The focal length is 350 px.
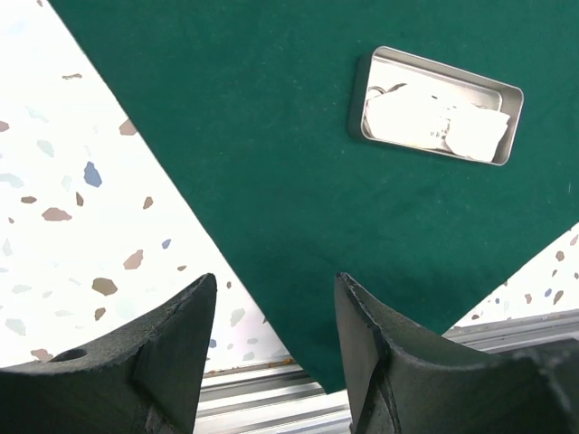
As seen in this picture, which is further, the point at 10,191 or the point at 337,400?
the point at 337,400

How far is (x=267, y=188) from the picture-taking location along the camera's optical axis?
34.6 centimetres

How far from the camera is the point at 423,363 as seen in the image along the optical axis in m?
0.057

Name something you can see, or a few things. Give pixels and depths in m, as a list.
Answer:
- tray (434, 103): 0.378 m

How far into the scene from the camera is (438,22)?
0.373 meters

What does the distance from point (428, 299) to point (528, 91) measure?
0.288m

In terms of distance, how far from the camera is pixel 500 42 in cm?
40.5

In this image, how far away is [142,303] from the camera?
32.8 centimetres

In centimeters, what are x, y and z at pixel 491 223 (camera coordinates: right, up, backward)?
(25.5, -0.5, -45.5)

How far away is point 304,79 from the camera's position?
1.107 feet

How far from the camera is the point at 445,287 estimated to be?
44.8cm

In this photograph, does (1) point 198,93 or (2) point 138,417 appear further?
(1) point 198,93

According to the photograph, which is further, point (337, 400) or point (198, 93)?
point (337, 400)

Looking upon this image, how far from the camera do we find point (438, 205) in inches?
16.54

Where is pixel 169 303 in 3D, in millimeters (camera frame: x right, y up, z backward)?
(-39, -26, -108)

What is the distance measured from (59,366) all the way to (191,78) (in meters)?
0.290

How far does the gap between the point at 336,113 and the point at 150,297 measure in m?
0.255

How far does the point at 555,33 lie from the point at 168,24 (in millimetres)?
453
